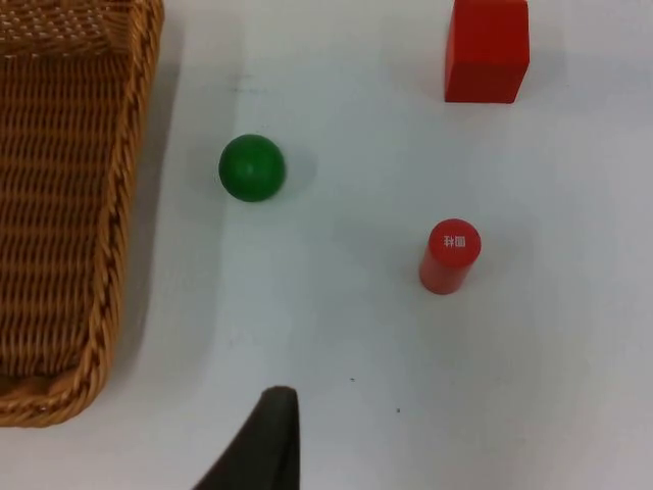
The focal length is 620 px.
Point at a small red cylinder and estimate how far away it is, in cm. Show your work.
Pixel: (452, 252)
Opposite edges: (427, 246), (470, 267)
Span in pixels = √((470 - 427)² + (267 - 246)²) = 48 px
True span ≈ 2.6 cm
Depth = focal length · true span / span in pixels = 620 · 2.6 / 48 = 33.6 cm
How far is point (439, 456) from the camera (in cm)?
36.3
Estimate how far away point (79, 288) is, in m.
0.402
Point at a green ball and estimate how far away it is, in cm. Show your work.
Pixel: (252, 167)
Opposite edges: (218, 168), (285, 168)
Span in pixels = 285 - 218 = 67 px
True span ≈ 4.3 cm
Depth = focal length · true span / span in pixels = 620 · 4.3 / 67 = 39.8 cm
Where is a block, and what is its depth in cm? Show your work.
Pixel: (488, 46)
Opposite edges: (447, 51), (529, 51)
Span in pixels = 529 - 447 = 82 px
True span ≈ 5.2 cm
Depth = focal length · true span / span in pixels = 620 · 5.2 / 82 = 39.3 cm
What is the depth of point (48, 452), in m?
0.380
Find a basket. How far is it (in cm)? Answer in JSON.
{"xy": [78, 58], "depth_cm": 46.3}
